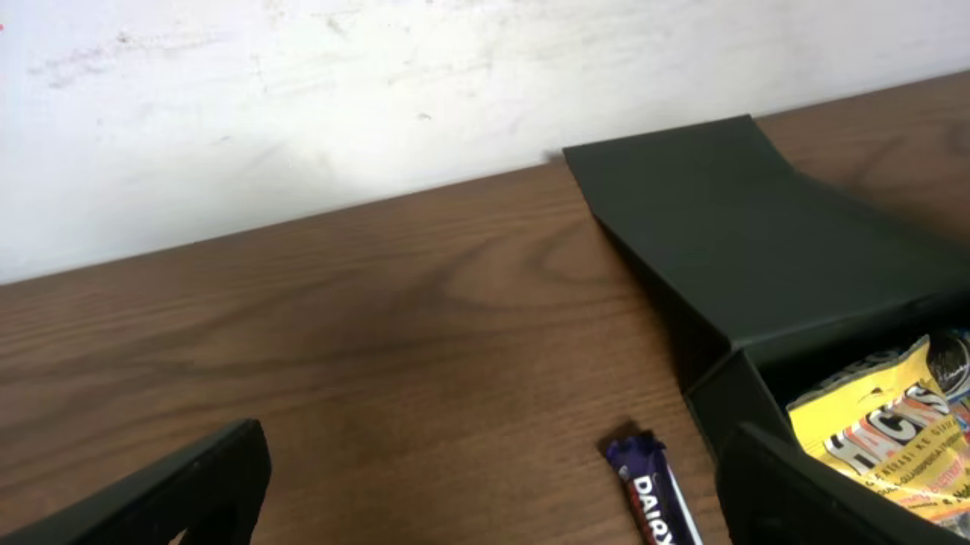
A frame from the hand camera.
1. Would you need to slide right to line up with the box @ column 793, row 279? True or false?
true
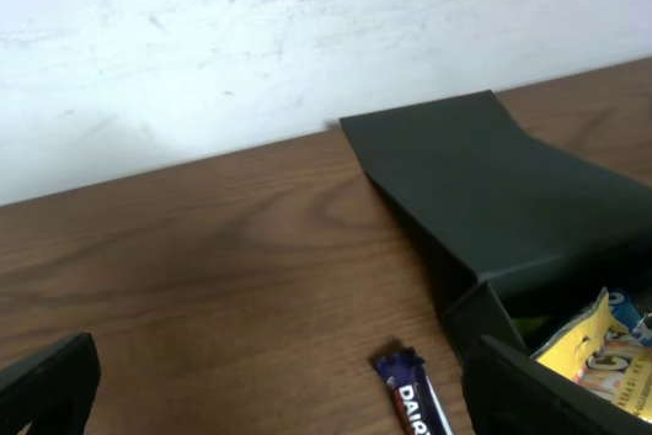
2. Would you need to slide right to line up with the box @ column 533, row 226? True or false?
true
